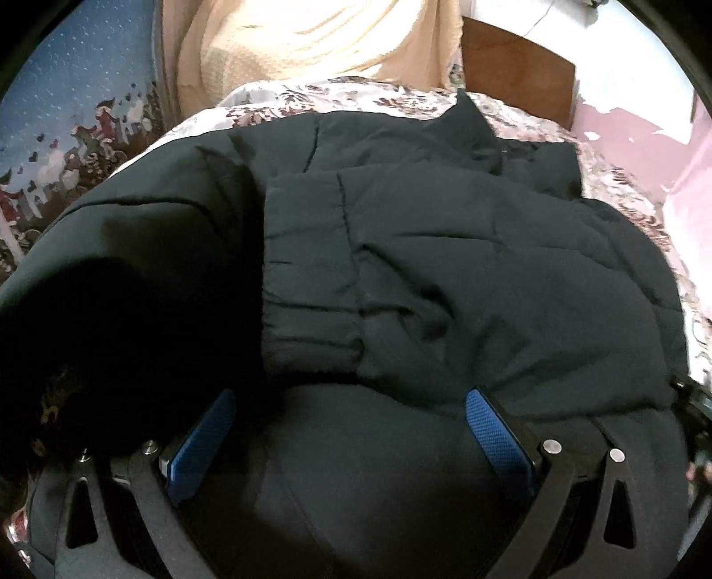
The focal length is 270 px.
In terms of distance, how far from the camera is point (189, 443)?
6.6 cm

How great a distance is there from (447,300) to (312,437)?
0.253 ft

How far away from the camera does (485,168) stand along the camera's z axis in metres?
0.225

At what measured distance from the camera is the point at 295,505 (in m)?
0.073

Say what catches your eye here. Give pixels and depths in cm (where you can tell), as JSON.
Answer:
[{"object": "floral satin bedspread", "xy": [275, 100], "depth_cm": 31.6}, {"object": "wooden headboard", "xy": [516, 67]}, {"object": "blue patterned cloth", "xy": [79, 98]}, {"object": "large black padded jacket", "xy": [400, 250], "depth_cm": 11.7}, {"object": "elastic cuff", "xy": [311, 343], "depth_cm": 10.6}]

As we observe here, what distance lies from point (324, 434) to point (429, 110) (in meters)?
0.587

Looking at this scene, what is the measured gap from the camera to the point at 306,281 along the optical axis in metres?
0.114

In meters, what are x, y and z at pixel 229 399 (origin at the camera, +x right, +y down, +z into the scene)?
(-0.049, 0.035, 0.097)

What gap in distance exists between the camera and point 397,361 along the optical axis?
0.340ft

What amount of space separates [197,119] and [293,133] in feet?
0.641

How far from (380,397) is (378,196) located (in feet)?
0.311

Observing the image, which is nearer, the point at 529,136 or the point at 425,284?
the point at 425,284

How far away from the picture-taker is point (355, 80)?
563 mm

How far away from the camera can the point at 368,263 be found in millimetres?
119

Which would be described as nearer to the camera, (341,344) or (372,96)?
(341,344)

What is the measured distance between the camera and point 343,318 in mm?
110

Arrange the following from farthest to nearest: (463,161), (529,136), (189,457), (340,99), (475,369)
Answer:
(529,136)
(340,99)
(463,161)
(475,369)
(189,457)

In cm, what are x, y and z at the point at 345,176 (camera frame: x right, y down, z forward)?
(-0.3, -7.3, 13.6)
